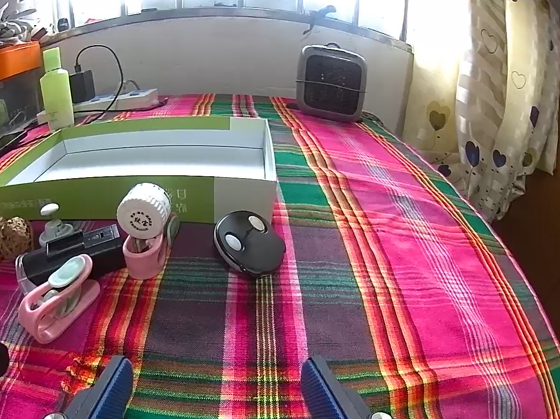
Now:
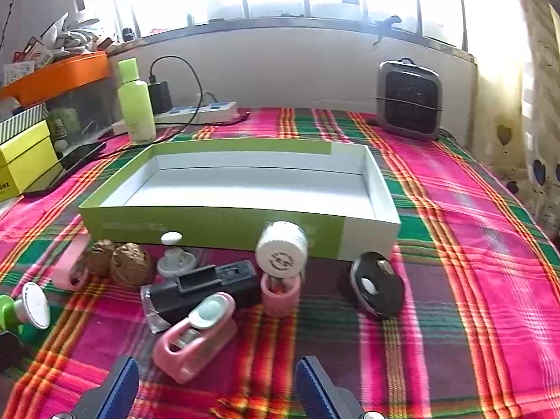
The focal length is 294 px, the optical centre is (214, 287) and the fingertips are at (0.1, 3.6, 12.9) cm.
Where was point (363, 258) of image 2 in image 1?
[231, 216]
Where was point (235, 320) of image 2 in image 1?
[99, 283]
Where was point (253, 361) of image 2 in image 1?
[110, 321]
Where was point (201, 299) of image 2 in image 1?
[64, 262]
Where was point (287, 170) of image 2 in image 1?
[187, 147]
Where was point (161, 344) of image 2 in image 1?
[23, 304]
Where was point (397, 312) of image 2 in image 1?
[273, 271]
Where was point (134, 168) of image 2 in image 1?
[41, 151]
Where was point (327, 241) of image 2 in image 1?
[200, 204]
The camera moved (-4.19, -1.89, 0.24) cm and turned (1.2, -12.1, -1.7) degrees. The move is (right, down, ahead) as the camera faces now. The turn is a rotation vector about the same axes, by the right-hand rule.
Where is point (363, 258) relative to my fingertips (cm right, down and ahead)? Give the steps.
Match in image 1: (231, 216)
Lens distortion: too large to triangulate
Estimated depth: about 15.3 cm
Right of the camera: about 8.6 cm
Down from the camera: about -1.7 cm
From the fingertips = (right, down, depth) - fingertips = (8.6, -1.7, 15.3) - (0.1, 3.6, 12.9) = (8.5, -5.3, 2.4) cm
Between the fingers? no
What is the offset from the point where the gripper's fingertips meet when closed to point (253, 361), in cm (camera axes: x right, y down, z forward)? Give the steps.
Match in image 1: (110, 321)
Lens distortion: small
Corrected for the turn = (110, 321) rotated by (-1.2, 12.1, 1.7) degrees = (175, 323)
Shift in x = 175 - 253 = -78 px
Pixels from centre = 175 - 214 = -39 px
Depth = (focal length * move right - pixels from centre * move ahead) / shift = (294 * (-4.19) - (-39) * 0.24) / (-78) = (-1231.86 - (-9.36)) / (-78) = -1222.5 / (-78) = 15.7 cm
Right of the camera: about 2.1 cm
Down from the camera: about 4.1 cm
From the fingertips = (right, down, depth) - fingertips = (2.1, 4.1, 15.7) - (0.1, 3.6, 12.9) = (2.0, 0.5, 2.8) cm
Between the fingers? no
